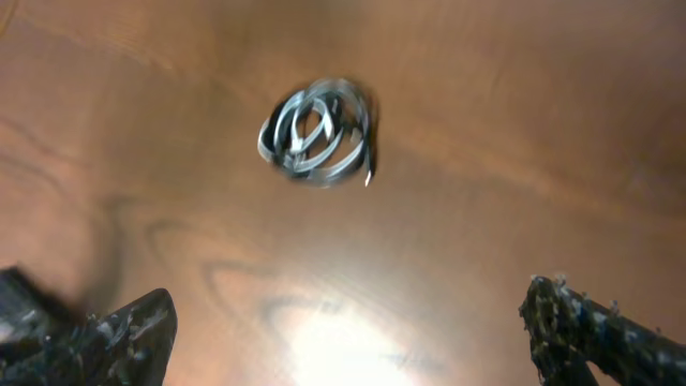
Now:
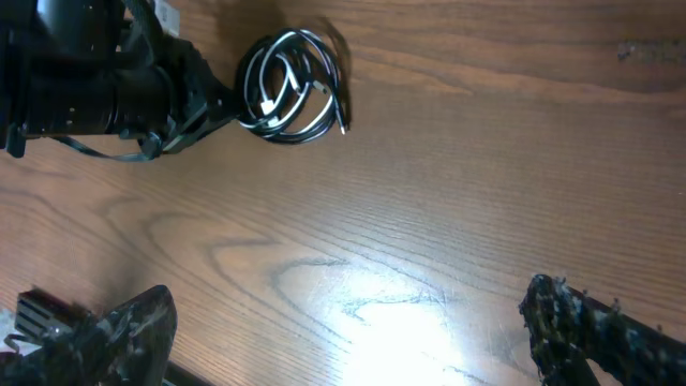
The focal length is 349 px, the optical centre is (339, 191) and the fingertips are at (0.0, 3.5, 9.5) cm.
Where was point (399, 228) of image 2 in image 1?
[400, 286]
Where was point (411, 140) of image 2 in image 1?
[425, 209]
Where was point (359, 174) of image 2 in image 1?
[373, 227]
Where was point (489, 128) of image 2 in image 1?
[500, 212]
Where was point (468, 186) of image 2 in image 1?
[472, 260]
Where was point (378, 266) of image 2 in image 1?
[373, 318]
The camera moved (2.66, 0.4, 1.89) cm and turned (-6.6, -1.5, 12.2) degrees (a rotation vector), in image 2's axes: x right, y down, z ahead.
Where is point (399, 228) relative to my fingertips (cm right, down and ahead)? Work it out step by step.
Same point in image 1: (400, 286)
Lens distortion: small
Without the rotation = (400, 286) rotated by (6.6, 1.5, -12.2) degrees = (422, 229)
Disparity in x = 422 - 399 = 23 px
Pixels from centre = 422 - 339 = 83 px
Depth = (focal length * move right - pixels from centre * move ahead) / disparity = (349 * 2.66 - 83 * 1.89) / 23 = (928.34 - 156.87) / 23 = 771.47 / 23 = 33.5 cm
Right of the camera = (x - centre x) * depth / focal length = (399 - 339) * 33.5 / 349 = 5.8 cm
Down from the camera = (y - centre y) * depth / focal length = (228 - 191) * 33.5 / 349 = 3.6 cm
Offset = (right, down, depth) - fingertips = (5.8, 3.6, 33.5) - (0.0, 3.5, 9.5) = (5.8, 0.1, 24.0) cm
If I closed now, would that point be between the fingertips? no
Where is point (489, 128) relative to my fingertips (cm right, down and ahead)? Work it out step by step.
Same point in image 1: (500, 212)
Lens distortion: small
Without the rotation = (500, 212) rotated by (6.6, 1.5, -12.2) degrees = (509, 136)
Disparity in x = 509 - 489 = 20 px
Pixels from centre = 509 - 339 = 170 px
Depth = (focal length * move right - pixels from centre * move ahead) / disparity = (349 * 2.66 - 170 * 1.89) / 20 = (928.34 - 321.3) / 20 = 607.04 / 20 = 30.4 cm
Right of the camera = (x - centre x) * depth / focal length = (489 - 339) * 30.4 / 349 = 13.1 cm
Down from the camera = (y - centre y) * depth / focal length = (128 - 191) * 30.4 / 349 = -5.5 cm
Offset = (right, down, depth) - fingertips = (13.1, -5.5, 30.4) - (0.0, 3.5, 9.5) = (13.1, -9.0, 20.9) cm
If I closed now, would that point be between the fingertips? no
